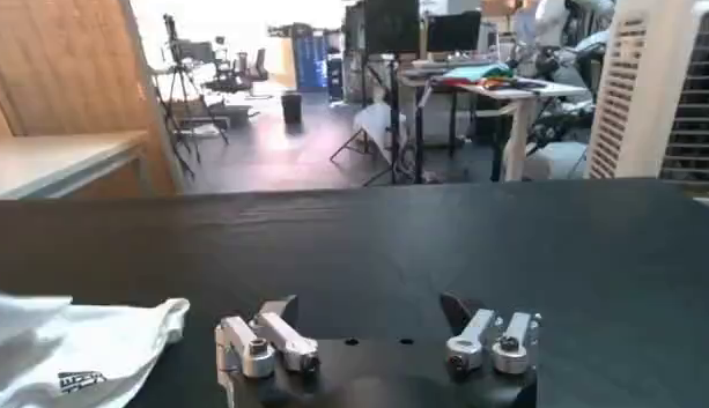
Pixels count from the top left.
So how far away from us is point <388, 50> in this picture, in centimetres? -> 221.1cm.
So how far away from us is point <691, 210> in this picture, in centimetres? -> 48.9cm.
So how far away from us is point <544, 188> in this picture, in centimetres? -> 58.6cm.
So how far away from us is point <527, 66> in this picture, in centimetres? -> 289.5cm.
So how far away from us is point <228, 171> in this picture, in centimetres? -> 350.2cm.
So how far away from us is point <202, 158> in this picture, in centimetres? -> 396.5cm.
